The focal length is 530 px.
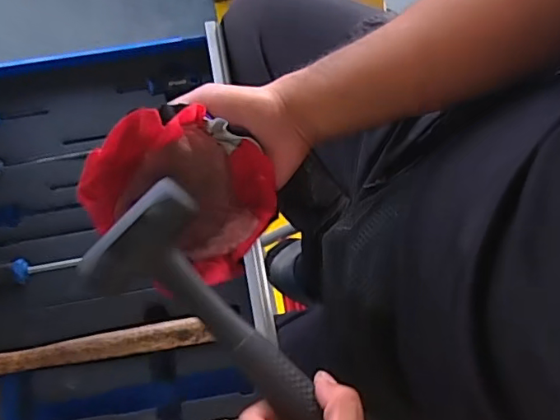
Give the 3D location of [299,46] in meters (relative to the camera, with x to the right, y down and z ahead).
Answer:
(0.021, -0.175, 0.570)

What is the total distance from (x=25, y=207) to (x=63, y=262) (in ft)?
0.28

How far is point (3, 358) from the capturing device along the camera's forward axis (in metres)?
0.60

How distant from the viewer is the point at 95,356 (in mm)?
599

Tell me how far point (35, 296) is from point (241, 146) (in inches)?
13.91

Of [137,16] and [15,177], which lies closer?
[15,177]

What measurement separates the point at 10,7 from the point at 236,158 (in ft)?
4.41

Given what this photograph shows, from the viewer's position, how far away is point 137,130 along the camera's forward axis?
391 mm

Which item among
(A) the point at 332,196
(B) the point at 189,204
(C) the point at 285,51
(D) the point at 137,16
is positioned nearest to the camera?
(B) the point at 189,204

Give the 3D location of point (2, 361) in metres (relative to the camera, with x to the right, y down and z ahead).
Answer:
(-0.312, 0.171, 0.600)

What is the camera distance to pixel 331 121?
433 mm

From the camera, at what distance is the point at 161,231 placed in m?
0.36

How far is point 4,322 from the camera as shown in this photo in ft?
1.99

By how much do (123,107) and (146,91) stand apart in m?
0.04

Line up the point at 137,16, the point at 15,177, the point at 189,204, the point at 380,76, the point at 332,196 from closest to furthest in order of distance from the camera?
the point at 189,204 → the point at 380,76 → the point at 15,177 → the point at 332,196 → the point at 137,16

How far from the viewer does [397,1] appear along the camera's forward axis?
1558 millimetres

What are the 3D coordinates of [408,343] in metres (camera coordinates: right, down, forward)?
(0.094, 0.098, 0.395)

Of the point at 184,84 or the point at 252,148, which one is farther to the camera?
the point at 184,84

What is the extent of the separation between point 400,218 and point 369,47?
135 millimetres

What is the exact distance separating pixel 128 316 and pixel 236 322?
290 millimetres

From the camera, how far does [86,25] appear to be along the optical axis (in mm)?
1506

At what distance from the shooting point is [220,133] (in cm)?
41.7

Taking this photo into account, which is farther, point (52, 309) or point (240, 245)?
point (52, 309)
